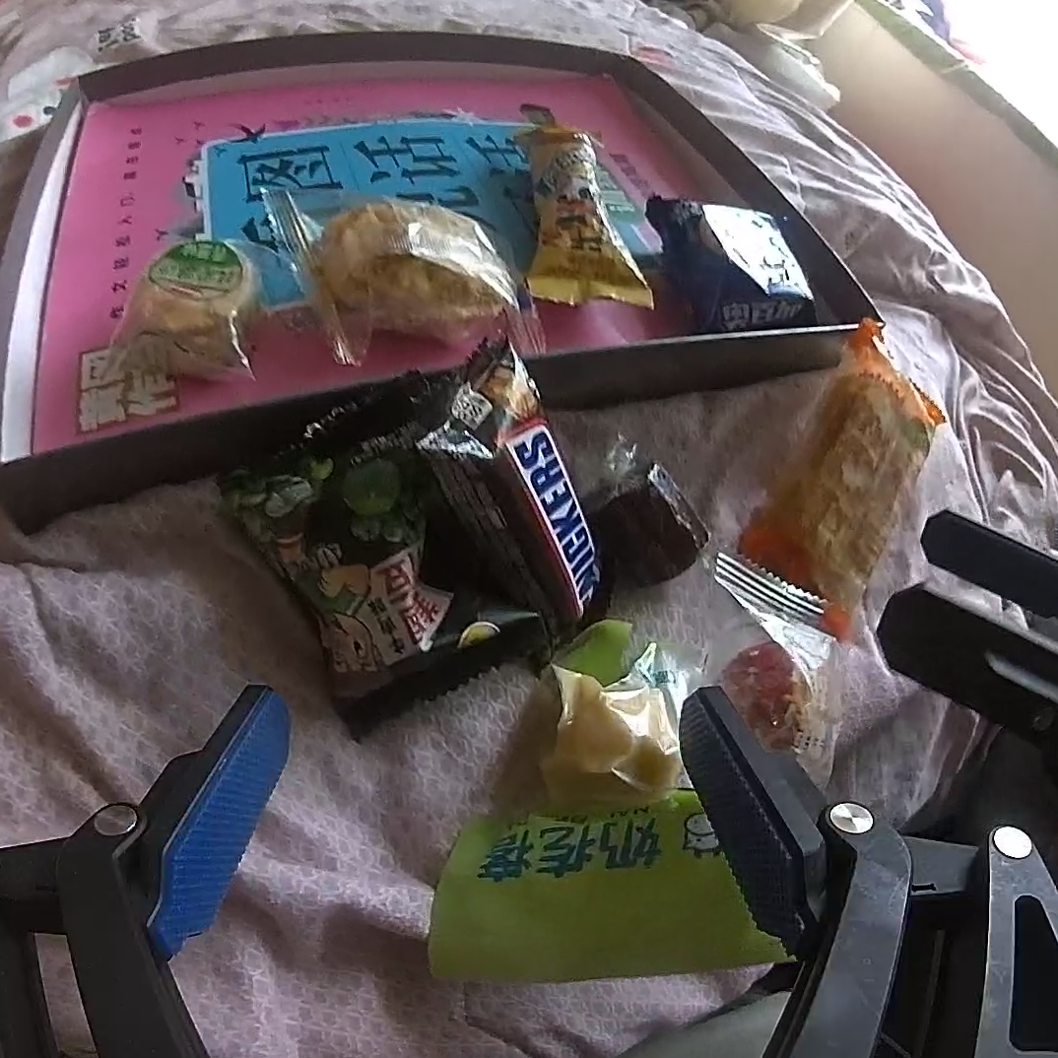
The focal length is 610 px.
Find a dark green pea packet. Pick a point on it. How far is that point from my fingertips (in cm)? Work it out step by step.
Where the fingertips would meet: at (489, 691), depth: about 13.1 cm
Dark green pea packet: at (346, 513), depth: about 12.1 cm
Forward = object depth - fingertip depth = 12.1 - 13.1 = -1.0 cm
Right of the fingertips: about -2.9 cm
Down from the fingertips: about -3.9 cm
Distance = sqrt(forward^2 + right^2 + down^2) = sqrt((-1.0)^2 + (-2.9)^2 + (-3.9)^2) = 5.0 cm
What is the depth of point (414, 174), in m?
0.210
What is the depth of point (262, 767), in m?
0.098
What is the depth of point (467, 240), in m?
0.158
